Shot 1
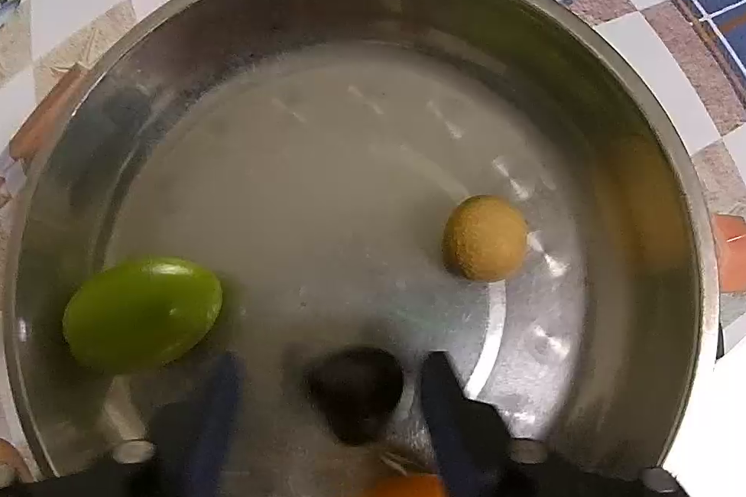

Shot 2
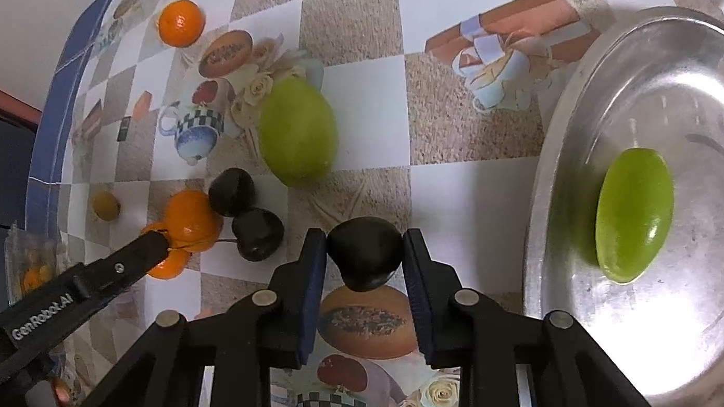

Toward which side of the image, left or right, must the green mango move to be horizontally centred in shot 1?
Right

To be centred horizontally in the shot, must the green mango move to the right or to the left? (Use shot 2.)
Left

